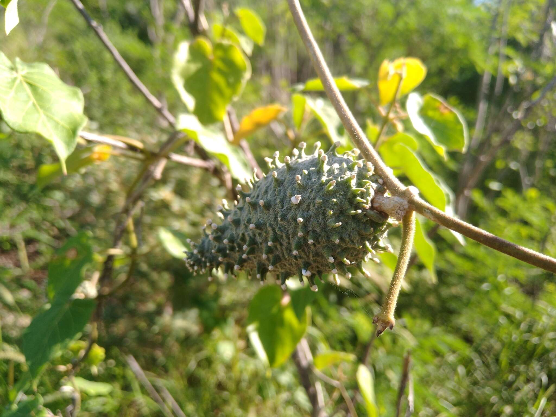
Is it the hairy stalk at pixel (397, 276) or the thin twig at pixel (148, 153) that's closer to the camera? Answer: the hairy stalk
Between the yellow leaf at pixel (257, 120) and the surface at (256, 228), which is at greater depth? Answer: the yellow leaf at pixel (257, 120)
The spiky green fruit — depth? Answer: 171 millimetres
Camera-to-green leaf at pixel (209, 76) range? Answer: 287 millimetres
